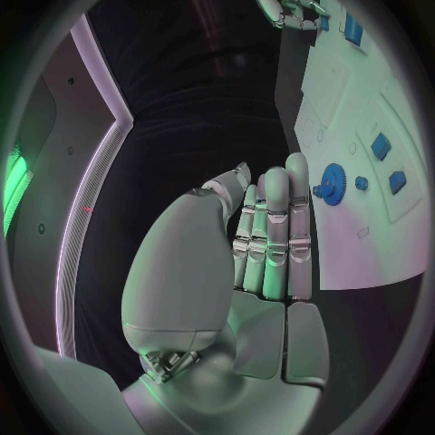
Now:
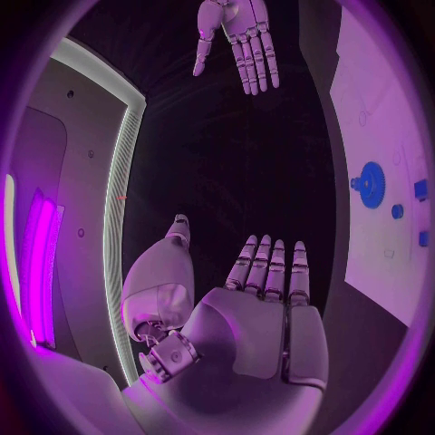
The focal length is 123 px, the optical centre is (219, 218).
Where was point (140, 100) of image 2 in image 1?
[128, 119]
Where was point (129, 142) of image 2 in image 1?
[108, 156]
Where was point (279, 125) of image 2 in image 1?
[250, 167]
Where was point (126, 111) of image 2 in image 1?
[113, 124]
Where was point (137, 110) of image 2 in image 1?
[123, 128]
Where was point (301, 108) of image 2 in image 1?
[271, 154]
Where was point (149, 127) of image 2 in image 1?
[131, 148]
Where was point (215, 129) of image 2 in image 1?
[191, 163]
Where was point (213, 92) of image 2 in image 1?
[195, 131]
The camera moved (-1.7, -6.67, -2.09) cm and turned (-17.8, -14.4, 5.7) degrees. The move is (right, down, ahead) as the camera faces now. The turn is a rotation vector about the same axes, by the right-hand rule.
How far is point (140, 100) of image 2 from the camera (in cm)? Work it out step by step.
Match in image 1: (128, 119)
Lens distortion: too large to triangulate
Depth by eye ~ 115.4 cm
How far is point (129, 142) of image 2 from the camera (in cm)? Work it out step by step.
Match in image 1: (108, 156)
Lens distortion: too large to triangulate
Depth by eye ~ 109.1 cm
